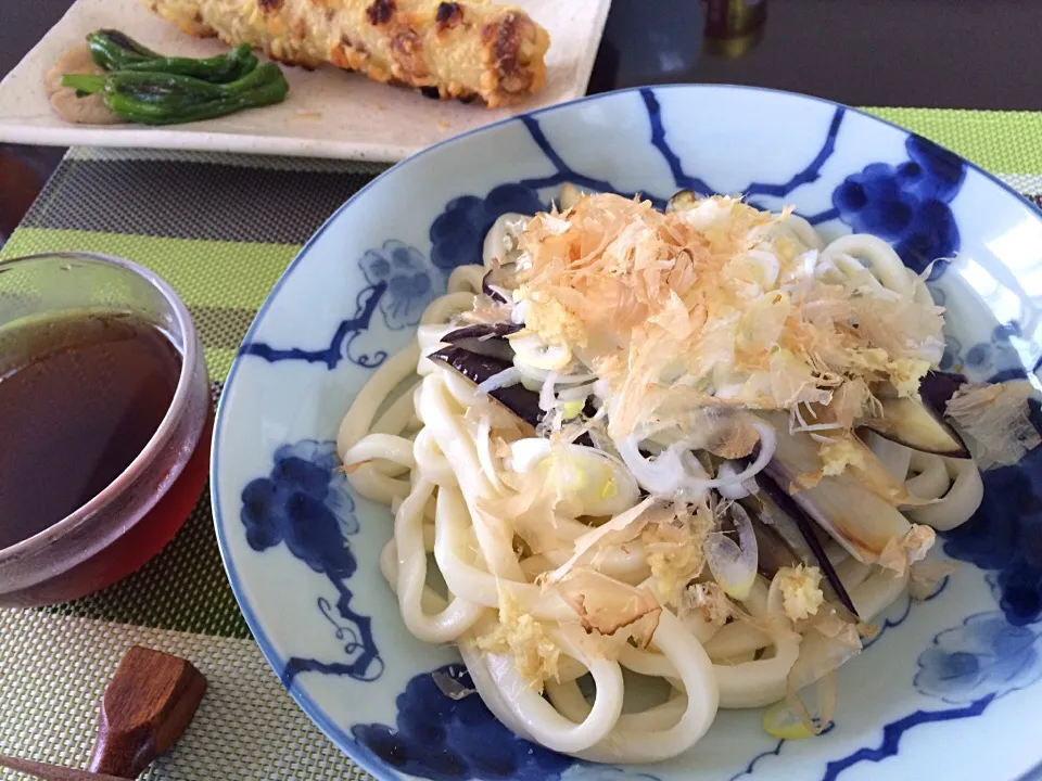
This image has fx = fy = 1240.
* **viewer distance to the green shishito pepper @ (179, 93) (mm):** 442
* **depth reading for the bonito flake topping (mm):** 294
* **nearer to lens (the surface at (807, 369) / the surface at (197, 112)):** surface at (807, 369)
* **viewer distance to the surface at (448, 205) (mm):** 363
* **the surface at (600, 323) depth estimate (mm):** 300
